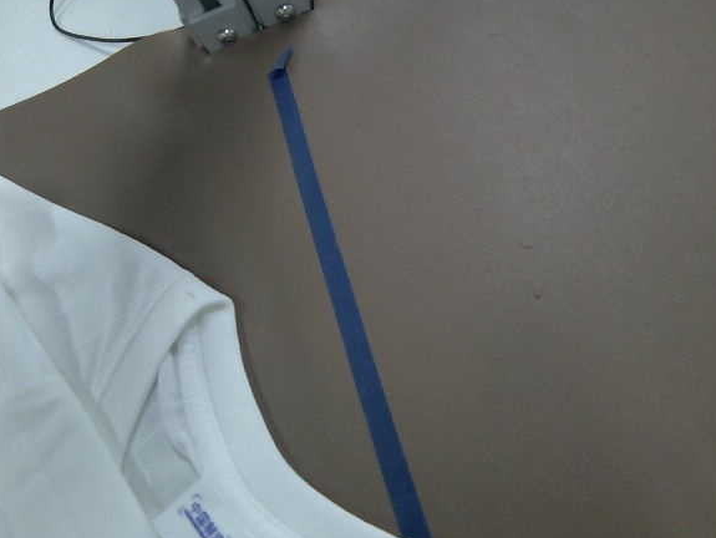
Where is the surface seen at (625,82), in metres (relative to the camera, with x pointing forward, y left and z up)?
(0.249, -0.117, 0.082)

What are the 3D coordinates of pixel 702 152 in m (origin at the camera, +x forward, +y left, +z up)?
(0.228, -0.139, 0.047)

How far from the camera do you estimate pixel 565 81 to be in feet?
0.841

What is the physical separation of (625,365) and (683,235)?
5.7 cm

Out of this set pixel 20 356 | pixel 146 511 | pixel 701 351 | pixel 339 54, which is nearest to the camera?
pixel 701 351

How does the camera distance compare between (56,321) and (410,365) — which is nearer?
(410,365)

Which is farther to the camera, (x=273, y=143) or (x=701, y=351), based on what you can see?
(x=273, y=143)

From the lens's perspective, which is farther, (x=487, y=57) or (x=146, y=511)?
(x=487, y=57)

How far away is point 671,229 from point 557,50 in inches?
3.98

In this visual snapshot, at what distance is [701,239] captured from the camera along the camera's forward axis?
0.706ft

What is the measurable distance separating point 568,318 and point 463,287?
0.137ft

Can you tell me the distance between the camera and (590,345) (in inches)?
8.30

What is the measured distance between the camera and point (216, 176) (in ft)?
0.933

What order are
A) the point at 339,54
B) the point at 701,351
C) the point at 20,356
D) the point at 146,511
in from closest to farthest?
the point at 701,351, the point at 146,511, the point at 20,356, the point at 339,54

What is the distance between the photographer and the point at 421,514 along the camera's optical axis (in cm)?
20.4

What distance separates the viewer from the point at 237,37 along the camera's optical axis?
0.306 meters

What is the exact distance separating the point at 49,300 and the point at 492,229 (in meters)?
0.210

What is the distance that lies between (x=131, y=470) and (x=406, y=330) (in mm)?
125

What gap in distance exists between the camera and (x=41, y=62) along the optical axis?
0.511 metres

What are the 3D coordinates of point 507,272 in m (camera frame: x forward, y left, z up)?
(0.230, -0.060, -0.001)

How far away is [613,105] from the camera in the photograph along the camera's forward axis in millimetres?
246

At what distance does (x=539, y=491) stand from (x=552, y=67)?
182 millimetres

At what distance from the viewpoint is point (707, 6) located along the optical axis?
0.253 m
